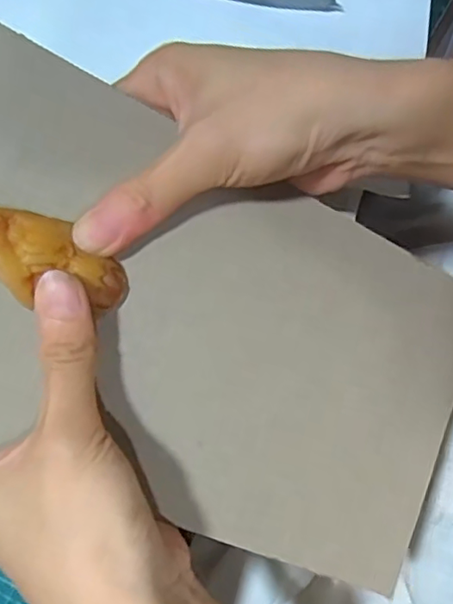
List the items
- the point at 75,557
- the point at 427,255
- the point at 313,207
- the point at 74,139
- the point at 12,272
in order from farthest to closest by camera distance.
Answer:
the point at 427,255 > the point at 313,207 > the point at 74,139 > the point at 12,272 > the point at 75,557

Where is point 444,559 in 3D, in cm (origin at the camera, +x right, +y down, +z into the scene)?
(11.9, 14.0, 29.9)

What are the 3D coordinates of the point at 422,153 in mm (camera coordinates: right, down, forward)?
(80, -60, 229)

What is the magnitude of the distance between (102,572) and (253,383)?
8.9cm

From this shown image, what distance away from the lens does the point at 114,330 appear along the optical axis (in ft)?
0.727

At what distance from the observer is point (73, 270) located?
208 mm

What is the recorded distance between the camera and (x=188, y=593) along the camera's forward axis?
0.196 m

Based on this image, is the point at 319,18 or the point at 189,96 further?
the point at 319,18

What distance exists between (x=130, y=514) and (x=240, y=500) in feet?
0.184

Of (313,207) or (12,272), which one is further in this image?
(313,207)

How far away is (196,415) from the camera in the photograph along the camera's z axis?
0.735 ft

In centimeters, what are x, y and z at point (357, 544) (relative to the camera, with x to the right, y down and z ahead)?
(5.6, 10.3, 23.6)

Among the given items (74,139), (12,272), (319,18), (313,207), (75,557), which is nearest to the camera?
(75,557)

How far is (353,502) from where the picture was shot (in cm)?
23.7

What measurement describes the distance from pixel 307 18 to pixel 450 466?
0.267 m

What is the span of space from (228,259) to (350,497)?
0.113 meters

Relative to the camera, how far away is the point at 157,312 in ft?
0.731

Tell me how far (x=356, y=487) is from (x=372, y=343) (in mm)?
62

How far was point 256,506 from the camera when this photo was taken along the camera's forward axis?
226 millimetres

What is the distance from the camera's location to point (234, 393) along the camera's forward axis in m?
0.227

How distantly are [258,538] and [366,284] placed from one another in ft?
0.381

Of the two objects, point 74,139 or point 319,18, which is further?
point 319,18

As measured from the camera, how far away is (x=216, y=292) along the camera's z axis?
0.752 feet
